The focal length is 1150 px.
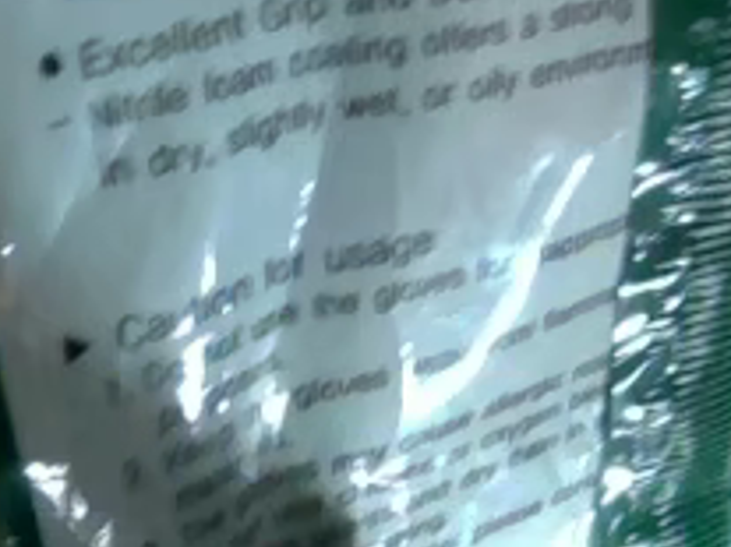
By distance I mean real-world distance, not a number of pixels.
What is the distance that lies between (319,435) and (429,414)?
0.034ft

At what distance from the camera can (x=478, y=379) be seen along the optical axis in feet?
0.322

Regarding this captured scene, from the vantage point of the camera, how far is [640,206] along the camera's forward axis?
0.099m

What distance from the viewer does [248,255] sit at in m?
0.082

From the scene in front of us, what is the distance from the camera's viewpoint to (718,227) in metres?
0.104

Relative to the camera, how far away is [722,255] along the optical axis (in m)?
0.106

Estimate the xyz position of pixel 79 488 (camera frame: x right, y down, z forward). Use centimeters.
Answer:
(-2.0, 1.5, 8.2)

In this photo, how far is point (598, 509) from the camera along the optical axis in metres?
0.113

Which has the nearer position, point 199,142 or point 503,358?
point 199,142

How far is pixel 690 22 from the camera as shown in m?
0.093

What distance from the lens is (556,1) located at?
8.7 centimetres

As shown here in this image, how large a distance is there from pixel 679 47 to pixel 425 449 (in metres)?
0.040

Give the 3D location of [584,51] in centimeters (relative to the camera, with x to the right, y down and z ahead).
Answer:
(1.7, -1.8, 9.0)

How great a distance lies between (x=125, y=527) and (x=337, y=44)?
0.127ft

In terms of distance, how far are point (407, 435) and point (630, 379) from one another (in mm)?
24

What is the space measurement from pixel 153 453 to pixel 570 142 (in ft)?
0.133

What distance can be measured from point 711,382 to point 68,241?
66 millimetres

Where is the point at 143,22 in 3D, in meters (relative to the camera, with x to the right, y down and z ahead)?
(-0.014, -0.016, 0.071)

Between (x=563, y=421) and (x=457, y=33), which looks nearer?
(x=457, y=33)

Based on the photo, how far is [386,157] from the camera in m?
0.085

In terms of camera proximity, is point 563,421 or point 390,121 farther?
point 563,421
